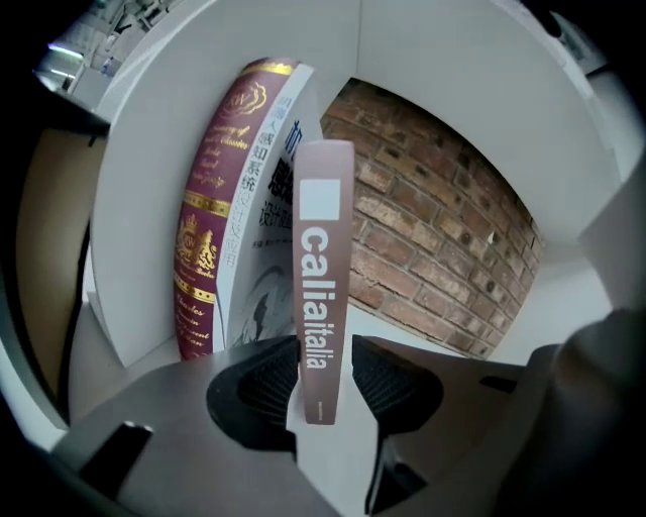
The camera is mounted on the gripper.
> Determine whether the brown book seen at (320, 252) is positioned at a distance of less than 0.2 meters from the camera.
yes
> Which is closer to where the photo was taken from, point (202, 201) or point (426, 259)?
point (202, 201)
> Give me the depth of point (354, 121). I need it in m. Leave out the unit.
0.277
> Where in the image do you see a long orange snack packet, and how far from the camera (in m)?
no long orange snack packet visible
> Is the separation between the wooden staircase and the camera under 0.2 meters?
no wooden staircase visible
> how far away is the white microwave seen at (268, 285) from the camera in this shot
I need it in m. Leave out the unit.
not in view
